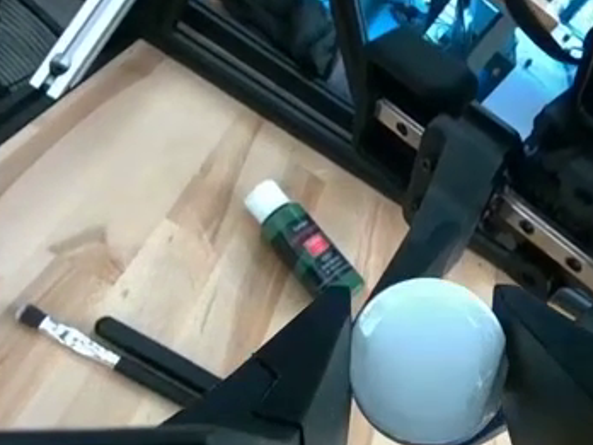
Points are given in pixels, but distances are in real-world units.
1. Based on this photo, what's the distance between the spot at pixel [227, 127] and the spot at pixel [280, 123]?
around 51 mm
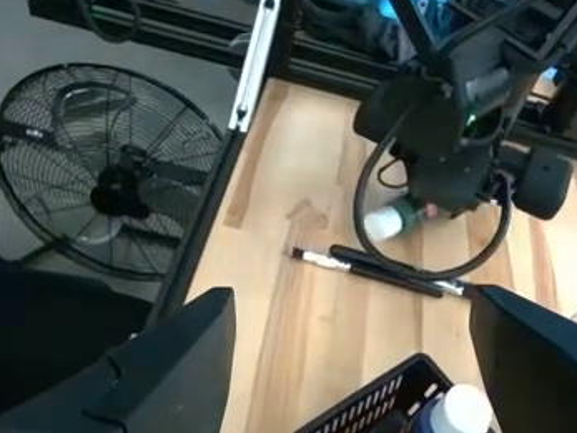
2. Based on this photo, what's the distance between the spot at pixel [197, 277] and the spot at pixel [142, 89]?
around 737 mm
